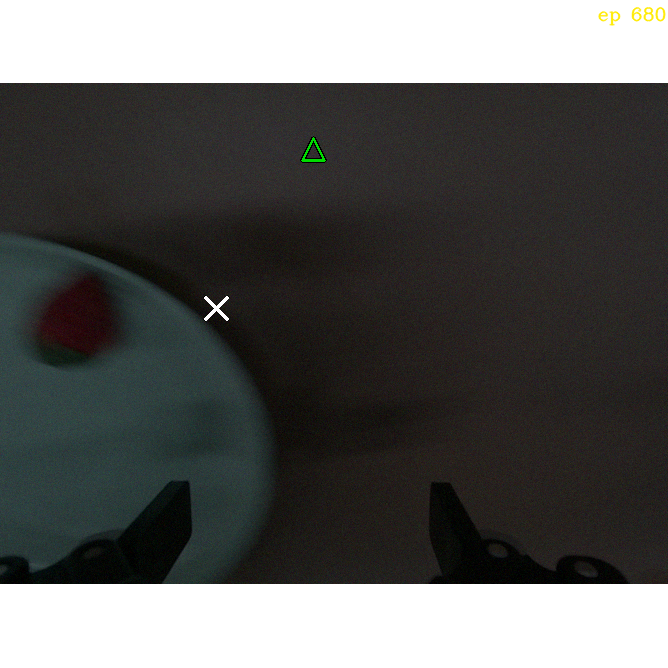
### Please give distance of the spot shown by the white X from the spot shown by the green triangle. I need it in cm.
Just about 8.1 cm.

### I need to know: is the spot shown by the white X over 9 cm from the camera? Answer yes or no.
Yes

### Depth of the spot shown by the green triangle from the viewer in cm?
16.8 cm from the camera.

